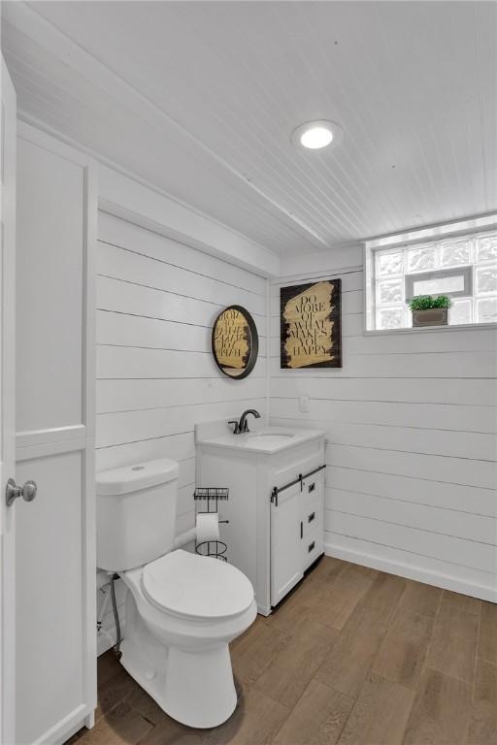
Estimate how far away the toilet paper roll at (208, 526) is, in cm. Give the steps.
Opposite edges: (206, 512), (206, 542)
Actual size ≈ 14.4 cm
Apparent size = 542 - 512 = 30 px
Focal length ≈ 390 px
Depth = focal length × actual size / apparent size = 390 × 14.4 / 30 = 187.2 cm
